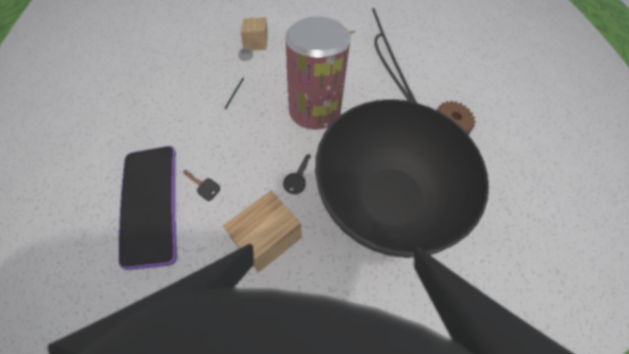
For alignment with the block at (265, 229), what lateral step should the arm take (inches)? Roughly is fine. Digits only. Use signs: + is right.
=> -3
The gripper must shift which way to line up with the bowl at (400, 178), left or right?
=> right
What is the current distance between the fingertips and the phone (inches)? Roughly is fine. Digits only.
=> 10
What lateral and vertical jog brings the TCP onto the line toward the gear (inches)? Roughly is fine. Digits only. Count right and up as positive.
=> [6, 4]
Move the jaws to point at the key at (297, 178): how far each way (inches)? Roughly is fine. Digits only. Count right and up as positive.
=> [-2, 1]
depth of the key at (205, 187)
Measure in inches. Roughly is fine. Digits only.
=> 13
